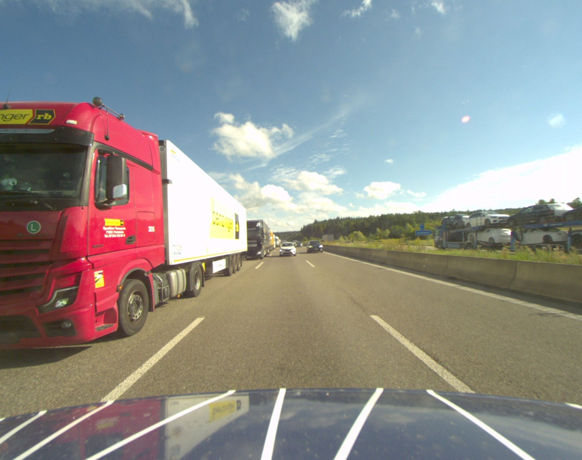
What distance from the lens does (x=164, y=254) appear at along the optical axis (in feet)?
20.9

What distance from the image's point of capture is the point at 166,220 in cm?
646

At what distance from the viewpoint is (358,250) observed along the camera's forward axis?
87.6ft

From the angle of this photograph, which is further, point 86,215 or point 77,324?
point 86,215

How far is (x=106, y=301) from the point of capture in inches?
163

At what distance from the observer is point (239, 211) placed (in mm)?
16590

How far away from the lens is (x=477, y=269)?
10.2 metres

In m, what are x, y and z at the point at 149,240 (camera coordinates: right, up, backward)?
(-2.81, -0.22, -5.60)

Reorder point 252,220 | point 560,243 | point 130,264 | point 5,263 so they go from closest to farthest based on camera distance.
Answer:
point 5,263
point 130,264
point 560,243
point 252,220

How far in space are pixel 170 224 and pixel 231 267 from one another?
24.8 ft

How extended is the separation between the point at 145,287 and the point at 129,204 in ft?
5.25

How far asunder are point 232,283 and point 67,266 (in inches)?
343

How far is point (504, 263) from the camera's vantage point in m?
9.42

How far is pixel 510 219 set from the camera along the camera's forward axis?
940 inches

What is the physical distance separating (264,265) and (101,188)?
16859 millimetres

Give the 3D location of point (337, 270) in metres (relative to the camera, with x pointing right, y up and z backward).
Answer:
(2.64, -2.32, -16.24)

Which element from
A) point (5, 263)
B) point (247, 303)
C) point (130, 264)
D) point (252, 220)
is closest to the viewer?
point (5, 263)

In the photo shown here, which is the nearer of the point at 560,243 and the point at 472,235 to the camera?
the point at 560,243

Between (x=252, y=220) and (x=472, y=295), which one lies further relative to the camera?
(x=252, y=220)

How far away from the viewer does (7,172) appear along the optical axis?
5059 millimetres

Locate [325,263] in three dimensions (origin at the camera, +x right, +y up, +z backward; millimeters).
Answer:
(2489, -2473, -20704)

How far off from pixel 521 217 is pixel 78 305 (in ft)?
95.5

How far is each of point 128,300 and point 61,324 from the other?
1.16 meters
